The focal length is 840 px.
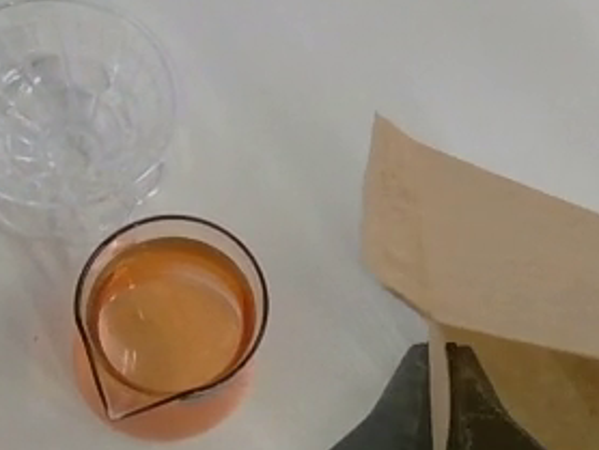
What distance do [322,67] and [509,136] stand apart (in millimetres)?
126

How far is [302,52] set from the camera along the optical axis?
52.2cm

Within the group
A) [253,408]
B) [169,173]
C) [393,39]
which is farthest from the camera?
[393,39]

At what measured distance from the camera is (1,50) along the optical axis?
49.0cm

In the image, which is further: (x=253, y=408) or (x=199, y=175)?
(x=199, y=175)

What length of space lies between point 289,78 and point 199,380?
0.186 m

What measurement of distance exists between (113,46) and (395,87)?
0.165m

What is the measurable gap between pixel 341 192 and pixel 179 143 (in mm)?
94

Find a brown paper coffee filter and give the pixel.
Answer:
(554, 268)

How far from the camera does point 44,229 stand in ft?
1.529

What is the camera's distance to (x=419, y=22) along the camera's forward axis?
54.4 centimetres

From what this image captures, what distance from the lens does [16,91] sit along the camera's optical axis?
1.590 ft

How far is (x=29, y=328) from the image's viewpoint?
45.0 centimetres

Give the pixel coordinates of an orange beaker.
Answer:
(169, 326)

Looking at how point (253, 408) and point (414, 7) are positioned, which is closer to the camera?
point (253, 408)

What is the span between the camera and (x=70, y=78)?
19.38 inches

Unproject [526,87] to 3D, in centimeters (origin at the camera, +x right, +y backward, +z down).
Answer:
(15.0, -54.4, -9.1)

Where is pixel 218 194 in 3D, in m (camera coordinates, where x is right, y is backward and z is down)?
(-0.043, -0.486, -0.016)

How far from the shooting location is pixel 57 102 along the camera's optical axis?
48.7cm

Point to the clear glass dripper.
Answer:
(50, 106)
